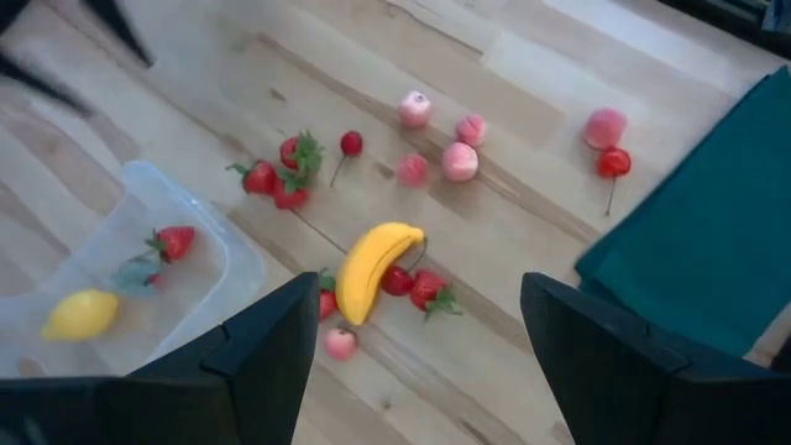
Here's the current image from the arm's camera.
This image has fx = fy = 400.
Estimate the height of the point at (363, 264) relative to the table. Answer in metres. 0.032
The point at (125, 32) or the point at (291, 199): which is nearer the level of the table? point at (291, 199)
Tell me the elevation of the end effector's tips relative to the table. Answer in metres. 0.242
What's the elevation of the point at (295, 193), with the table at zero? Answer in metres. 0.021
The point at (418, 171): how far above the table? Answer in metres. 0.017
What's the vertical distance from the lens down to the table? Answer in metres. 0.352
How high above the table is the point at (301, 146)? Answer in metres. 0.026
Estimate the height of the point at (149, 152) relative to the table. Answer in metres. 0.000
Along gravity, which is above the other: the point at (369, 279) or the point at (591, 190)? point at (369, 279)
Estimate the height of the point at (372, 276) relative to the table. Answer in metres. 0.026
